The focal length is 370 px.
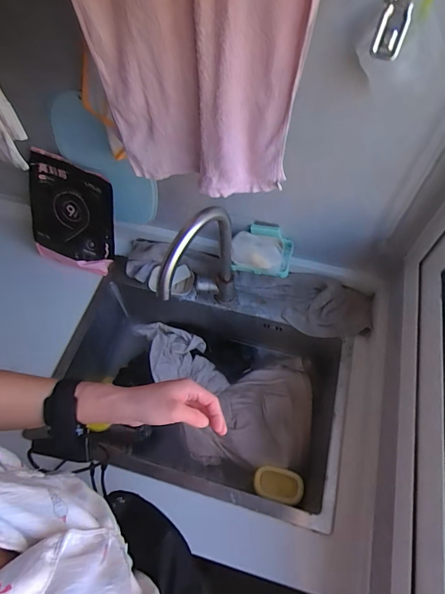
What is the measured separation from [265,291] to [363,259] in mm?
223

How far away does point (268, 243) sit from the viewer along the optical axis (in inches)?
30.08

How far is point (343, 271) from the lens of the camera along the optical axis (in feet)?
2.685

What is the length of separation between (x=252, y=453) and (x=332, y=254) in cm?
47.3

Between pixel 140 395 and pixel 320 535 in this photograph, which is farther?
pixel 320 535

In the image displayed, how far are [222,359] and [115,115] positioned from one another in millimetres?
620

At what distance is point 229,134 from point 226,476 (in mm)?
702

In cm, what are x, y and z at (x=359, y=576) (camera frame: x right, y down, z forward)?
(22.0, 44.7, 59.8)

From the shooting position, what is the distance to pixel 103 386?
0.448 m

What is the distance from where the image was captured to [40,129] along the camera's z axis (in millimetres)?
705

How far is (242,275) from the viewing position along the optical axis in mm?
847

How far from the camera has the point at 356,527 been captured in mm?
642

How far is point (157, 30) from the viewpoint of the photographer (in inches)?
15.69

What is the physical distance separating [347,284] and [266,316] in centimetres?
19.5

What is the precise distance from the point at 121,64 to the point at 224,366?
0.689m

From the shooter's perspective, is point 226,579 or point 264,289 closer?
point 226,579

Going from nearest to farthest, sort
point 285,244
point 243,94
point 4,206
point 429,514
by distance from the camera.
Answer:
point 243,94 < point 429,514 < point 285,244 < point 4,206

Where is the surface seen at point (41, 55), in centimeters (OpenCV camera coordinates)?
(-26.4, -35.2, 54.5)

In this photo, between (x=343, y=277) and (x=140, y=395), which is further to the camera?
(x=343, y=277)

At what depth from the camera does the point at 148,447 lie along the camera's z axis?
85.4 centimetres

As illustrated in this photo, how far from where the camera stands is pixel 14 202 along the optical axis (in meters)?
0.955

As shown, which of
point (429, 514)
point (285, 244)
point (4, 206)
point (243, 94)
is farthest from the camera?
point (4, 206)

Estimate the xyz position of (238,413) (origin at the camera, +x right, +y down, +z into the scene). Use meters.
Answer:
(0.038, 0.275, 0.882)
